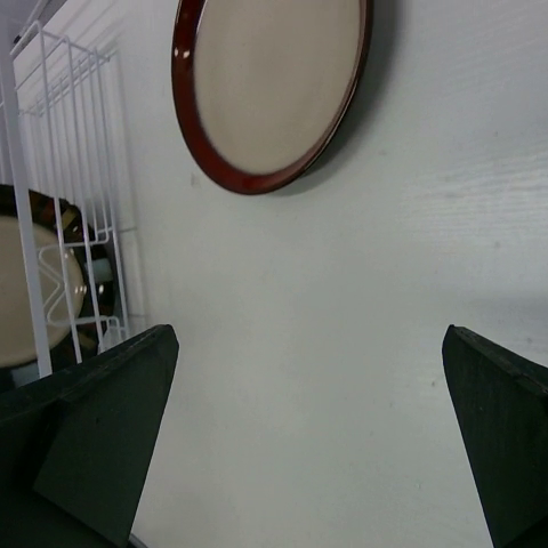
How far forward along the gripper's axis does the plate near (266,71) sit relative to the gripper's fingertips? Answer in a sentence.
Looking down the gripper's axis, the fingertips are behind the plate near (266,71) by 9.3 inches.

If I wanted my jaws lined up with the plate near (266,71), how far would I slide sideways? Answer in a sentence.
Laterally, the plate near (266,71) lies away from the gripper tips by 1.2 inches left.

